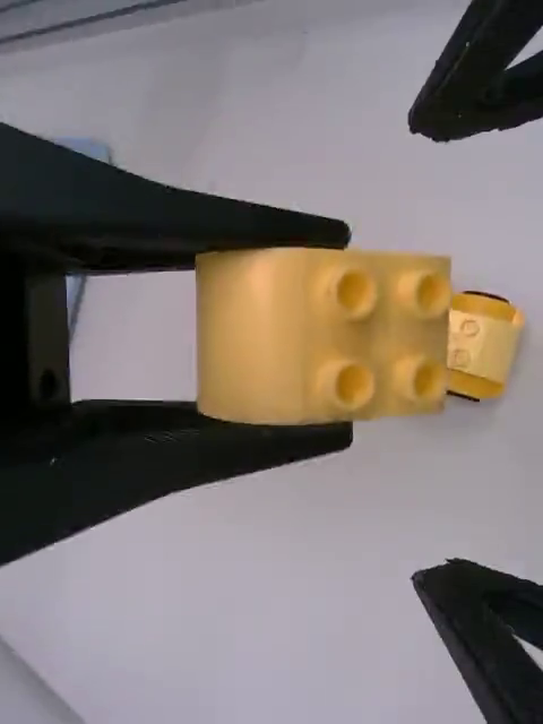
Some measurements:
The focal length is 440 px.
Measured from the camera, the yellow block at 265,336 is 3 inches away.
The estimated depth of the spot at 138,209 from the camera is 3 inches.
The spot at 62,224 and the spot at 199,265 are 1 inch apart.
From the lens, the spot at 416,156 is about 12 inches away.
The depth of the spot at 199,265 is 3 inches.
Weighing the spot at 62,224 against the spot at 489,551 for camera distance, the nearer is the spot at 62,224.
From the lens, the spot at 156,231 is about 3 inches away.
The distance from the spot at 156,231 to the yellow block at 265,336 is 1 inch.
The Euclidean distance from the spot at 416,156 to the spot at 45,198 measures 12 inches.
